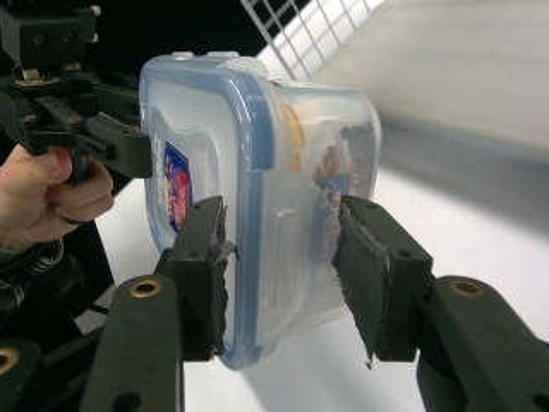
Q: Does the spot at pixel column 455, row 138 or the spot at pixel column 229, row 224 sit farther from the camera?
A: the spot at pixel column 455, row 138
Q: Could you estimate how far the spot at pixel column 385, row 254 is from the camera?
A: about 77 millimeters
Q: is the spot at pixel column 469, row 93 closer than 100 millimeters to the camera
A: no
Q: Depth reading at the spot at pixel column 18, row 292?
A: about 319 millimeters
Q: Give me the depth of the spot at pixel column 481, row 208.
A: about 234 millimeters
